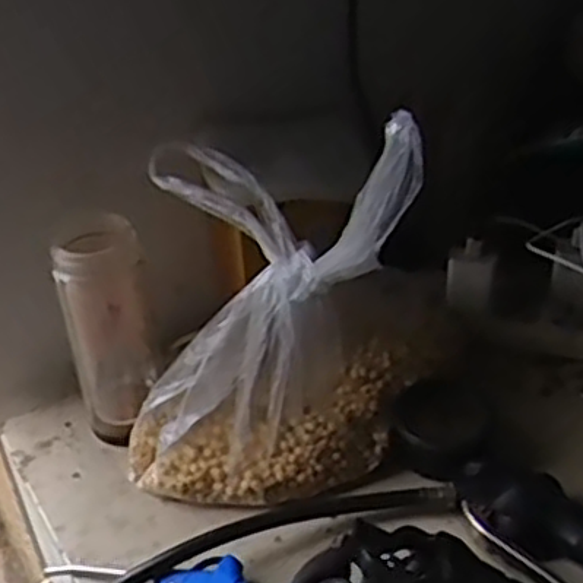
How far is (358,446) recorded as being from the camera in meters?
0.636

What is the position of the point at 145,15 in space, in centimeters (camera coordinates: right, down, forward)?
(-11.6, -21.9, 69.6)

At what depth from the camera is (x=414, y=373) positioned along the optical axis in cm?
66.0

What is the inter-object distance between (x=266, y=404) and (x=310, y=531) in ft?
0.304

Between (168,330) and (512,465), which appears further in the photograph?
(168,330)

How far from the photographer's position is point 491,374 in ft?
2.240

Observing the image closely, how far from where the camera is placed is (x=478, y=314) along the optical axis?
71.2 centimetres

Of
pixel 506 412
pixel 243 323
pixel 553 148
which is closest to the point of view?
pixel 243 323

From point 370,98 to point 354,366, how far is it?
23.0 centimetres

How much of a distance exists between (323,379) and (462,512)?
13.1 centimetres

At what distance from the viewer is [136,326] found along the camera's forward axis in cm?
65.4

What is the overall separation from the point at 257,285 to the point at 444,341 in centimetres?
18.9

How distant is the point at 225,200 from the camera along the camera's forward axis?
601mm

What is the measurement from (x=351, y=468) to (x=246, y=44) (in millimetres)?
336

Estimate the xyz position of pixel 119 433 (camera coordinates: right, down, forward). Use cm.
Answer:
(-13.2, 10.9, 67.2)

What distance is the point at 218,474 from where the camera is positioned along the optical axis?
623 mm

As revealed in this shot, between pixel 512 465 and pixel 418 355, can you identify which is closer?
pixel 512 465

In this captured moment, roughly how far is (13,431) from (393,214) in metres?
0.375

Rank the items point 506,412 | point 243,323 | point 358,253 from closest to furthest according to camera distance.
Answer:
point 358,253 < point 243,323 < point 506,412

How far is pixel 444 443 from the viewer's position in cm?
62.3

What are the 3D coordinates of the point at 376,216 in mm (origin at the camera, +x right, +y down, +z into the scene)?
(48, -42, 494)

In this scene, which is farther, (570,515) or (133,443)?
(133,443)

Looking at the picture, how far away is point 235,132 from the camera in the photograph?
706 millimetres
